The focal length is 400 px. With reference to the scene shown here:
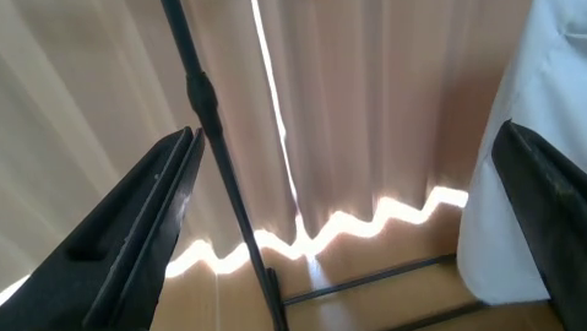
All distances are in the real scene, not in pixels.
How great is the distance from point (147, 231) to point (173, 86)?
727 mm

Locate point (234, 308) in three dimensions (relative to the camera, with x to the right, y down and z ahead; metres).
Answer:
(-0.165, 0.402, 1.136)

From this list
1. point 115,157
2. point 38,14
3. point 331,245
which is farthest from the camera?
point 331,245

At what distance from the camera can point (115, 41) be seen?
0.721 metres

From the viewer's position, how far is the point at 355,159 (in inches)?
41.79

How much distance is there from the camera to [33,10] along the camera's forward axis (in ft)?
2.193

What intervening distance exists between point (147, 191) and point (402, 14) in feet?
2.474

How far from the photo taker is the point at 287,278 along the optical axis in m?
1.172

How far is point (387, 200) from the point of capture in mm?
1225

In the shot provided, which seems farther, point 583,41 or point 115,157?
point 115,157

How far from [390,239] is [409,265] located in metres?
0.106

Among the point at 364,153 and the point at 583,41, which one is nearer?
the point at 583,41

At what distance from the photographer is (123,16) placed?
688 millimetres

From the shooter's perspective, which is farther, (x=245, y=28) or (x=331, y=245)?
(x=331, y=245)

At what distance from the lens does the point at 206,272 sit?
4.006 ft

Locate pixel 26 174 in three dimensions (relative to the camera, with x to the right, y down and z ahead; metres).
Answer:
(-0.599, 0.020, 0.918)

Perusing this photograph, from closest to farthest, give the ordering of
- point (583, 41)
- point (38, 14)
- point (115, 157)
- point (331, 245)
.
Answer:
point (583, 41) → point (38, 14) → point (115, 157) → point (331, 245)

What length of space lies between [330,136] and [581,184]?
864 millimetres

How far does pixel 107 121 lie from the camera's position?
84.9 centimetres

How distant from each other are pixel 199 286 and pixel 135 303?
1147 mm

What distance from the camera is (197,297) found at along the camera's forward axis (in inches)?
46.13

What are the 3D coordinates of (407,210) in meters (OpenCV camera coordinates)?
(0.369, 0.144, 1.266)
